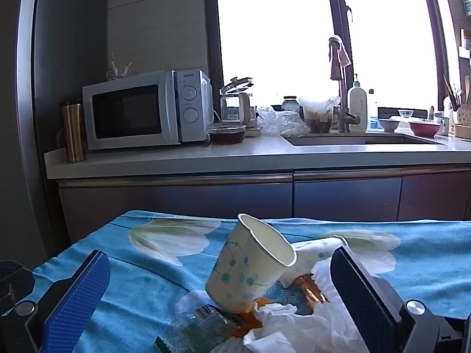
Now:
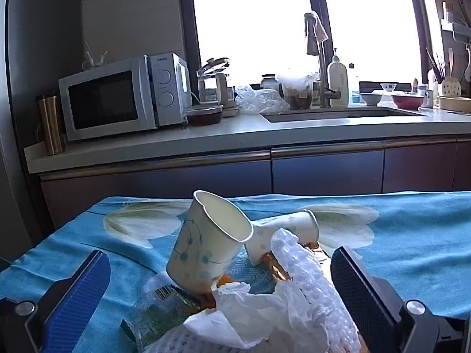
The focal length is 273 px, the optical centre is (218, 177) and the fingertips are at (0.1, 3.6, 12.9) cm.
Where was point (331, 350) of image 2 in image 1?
out of view
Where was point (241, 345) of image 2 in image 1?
out of view
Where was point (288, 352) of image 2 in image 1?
out of view
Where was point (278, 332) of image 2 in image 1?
[319, 350]
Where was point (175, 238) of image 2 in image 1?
[210, 258]
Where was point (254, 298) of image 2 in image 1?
[303, 319]
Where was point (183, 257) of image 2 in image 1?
[225, 278]
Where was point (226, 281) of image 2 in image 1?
[265, 302]
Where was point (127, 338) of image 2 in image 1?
out of view
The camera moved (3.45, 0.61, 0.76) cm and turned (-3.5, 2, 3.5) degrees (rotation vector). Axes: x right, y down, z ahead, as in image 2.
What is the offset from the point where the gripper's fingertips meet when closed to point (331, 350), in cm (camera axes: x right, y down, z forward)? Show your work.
In image 1: out of view, so can't triangulate
Depth by eye ≈ 12.8 cm
Right of the camera ≈ 6.7 cm
Down from the camera ≈ 10.3 cm
Offset = (right, down, depth) - fingertips = (6.7, 10.3, 12.8) - (0.1, 3.6, 12.9) = (6.6, 6.7, -0.1) cm
Between the fingers? no
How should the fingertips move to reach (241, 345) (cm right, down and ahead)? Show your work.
In image 1: out of view, so can't triangulate
Depth by eye ≈ 12.1 cm
Right of the camera ≈ 1.2 cm
Down from the camera ≈ 8.7 cm
Offset = (right, down, depth) - fingertips = (1.2, 8.7, 12.1) - (0.1, 3.6, 12.9) = (1.1, 5.1, -0.8) cm
Between the fingers? no
